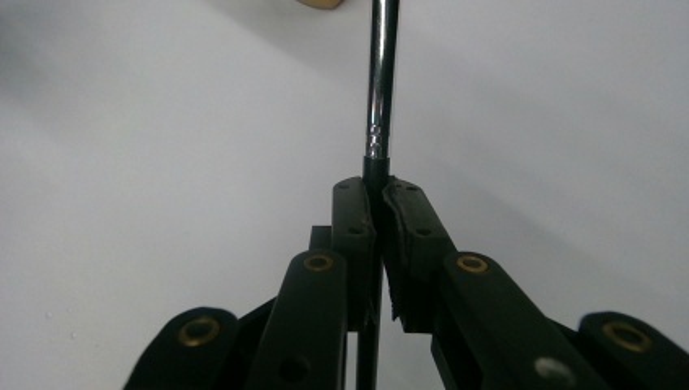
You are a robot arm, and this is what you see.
Guess how far point (x=402, y=116) is from the lens.
(A) 12.5 centimeters (B) 19.0 centimeters
Answer:
(B) 19.0 centimeters
Can you tell me which is farther away, point (x=533, y=44) or point (x=655, y=257)?
(A) point (x=655, y=257) (B) point (x=533, y=44)
Answer:
(B) point (x=533, y=44)
What's the depth to point (x=246, y=83)?
(A) 59.1 centimeters (B) 35.6 centimeters (C) 12.9 centimeters (D) 21.4 centimeters
Answer:
(D) 21.4 centimeters
Please tell me whether point (x=47, y=291) or point (x=447, y=267) is farther from the camera.
(A) point (x=447, y=267) (B) point (x=47, y=291)
Answer:
(B) point (x=47, y=291)
Looking at this photo, what's the depth of point (x=153, y=226)?
(A) 42.0 centimeters (B) 20.7 centimeters
Answer:
(B) 20.7 centimeters
How much distance lies between point (x=655, y=257) and point (x=447, y=267), point to point?
(A) 30.5 centimeters (B) 14.4 centimeters
Answer:
(B) 14.4 centimeters
